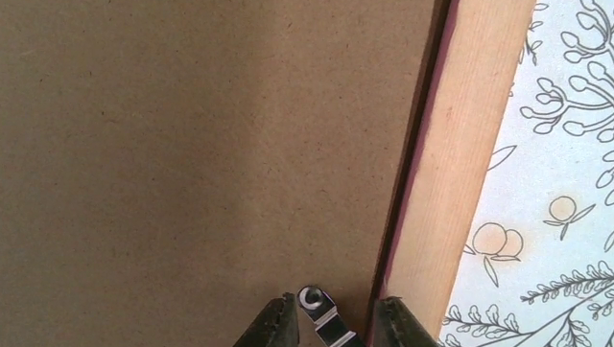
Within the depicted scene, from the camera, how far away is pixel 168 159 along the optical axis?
10.7cm

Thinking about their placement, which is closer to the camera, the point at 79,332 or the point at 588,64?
the point at 588,64

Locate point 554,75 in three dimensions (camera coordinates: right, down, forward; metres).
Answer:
(0.063, -0.025, 0.101)

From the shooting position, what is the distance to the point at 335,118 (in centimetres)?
10.0

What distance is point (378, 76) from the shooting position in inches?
3.83

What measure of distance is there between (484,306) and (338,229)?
0.048m

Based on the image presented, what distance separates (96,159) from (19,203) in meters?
0.026

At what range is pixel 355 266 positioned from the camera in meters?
0.107

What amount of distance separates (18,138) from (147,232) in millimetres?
41

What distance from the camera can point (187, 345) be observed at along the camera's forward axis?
117mm

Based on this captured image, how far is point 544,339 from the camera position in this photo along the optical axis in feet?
0.374

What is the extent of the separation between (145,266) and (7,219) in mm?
40

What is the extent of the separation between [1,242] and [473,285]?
0.131 m

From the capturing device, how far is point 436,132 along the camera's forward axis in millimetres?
92

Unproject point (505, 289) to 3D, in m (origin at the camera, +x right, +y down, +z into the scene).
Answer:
(0.055, 0.032, 0.113)

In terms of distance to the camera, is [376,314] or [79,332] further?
[79,332]

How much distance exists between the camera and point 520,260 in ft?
0.363

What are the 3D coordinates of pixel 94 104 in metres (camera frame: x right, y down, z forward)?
(-0.054, -0.017, 0.107)

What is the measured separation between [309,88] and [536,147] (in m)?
0.061

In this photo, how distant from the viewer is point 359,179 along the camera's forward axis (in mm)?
103

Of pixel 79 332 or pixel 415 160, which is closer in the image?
pixel 415 160
